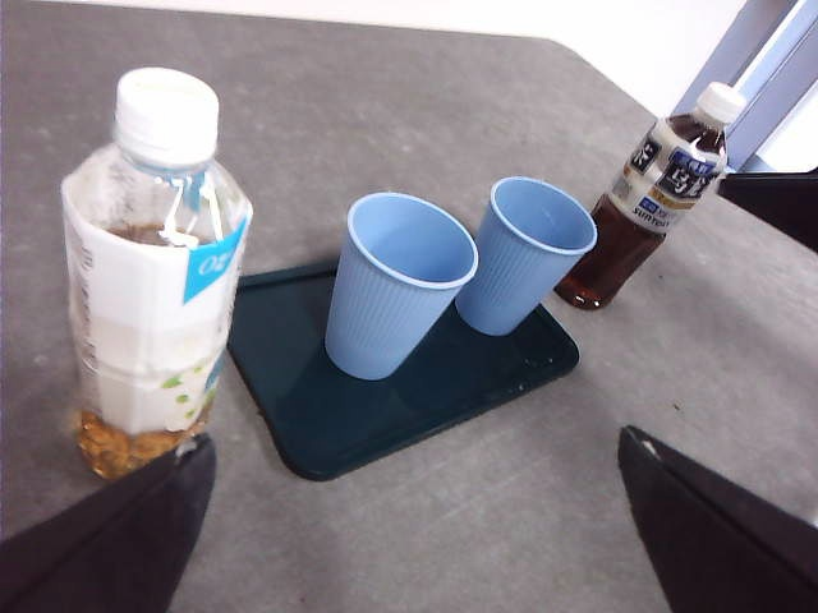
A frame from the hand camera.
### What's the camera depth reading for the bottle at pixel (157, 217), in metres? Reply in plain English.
The bottle at pixel (157, 217) sits 0.193 meters from the camera.

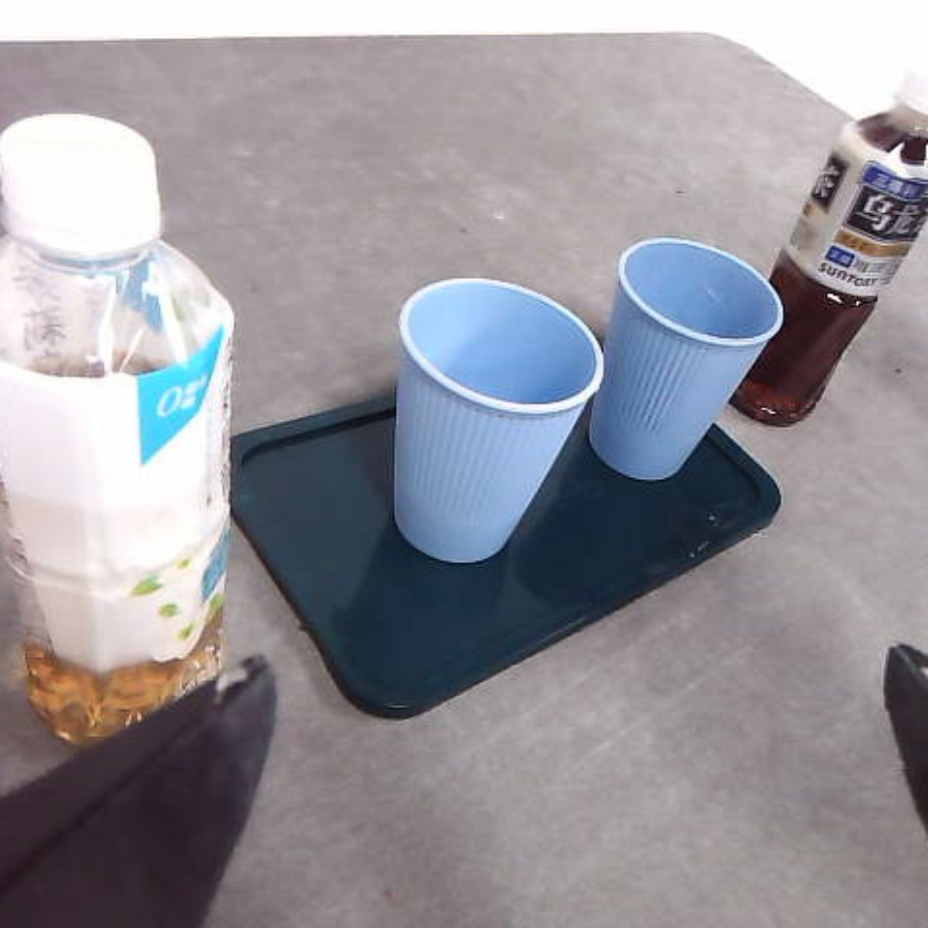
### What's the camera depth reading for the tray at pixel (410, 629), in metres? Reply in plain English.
The tray sits 0.370 meters from the camera.

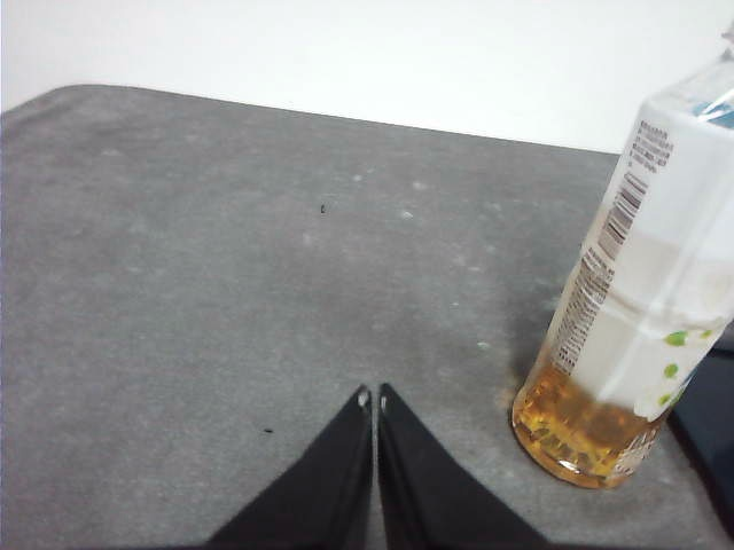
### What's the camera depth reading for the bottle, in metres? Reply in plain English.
The bottle sits 0.196 meters from the camera.

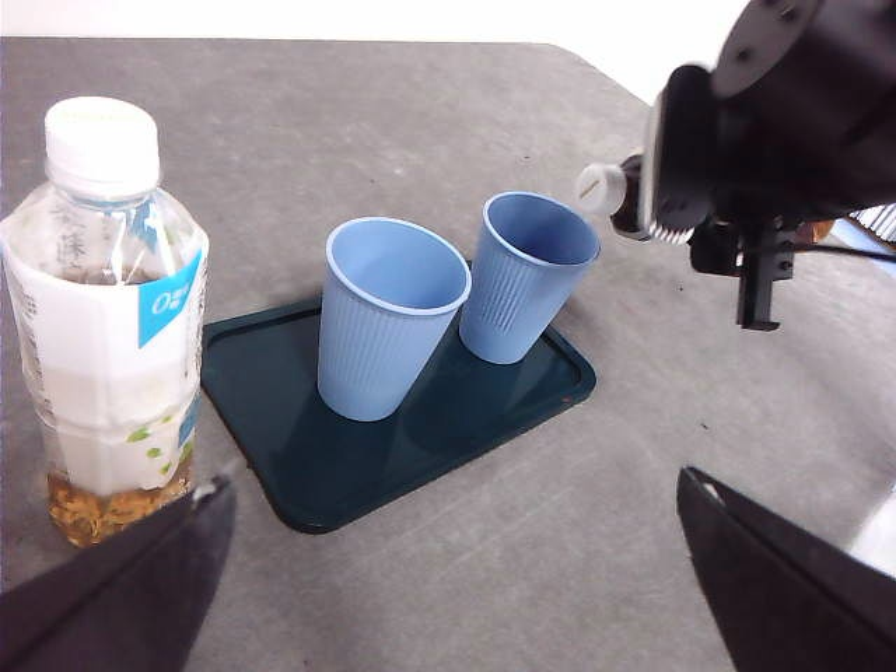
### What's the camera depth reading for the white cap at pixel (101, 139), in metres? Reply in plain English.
The white cap at pixel (101, 139) sits 0.183 meters from the camera.

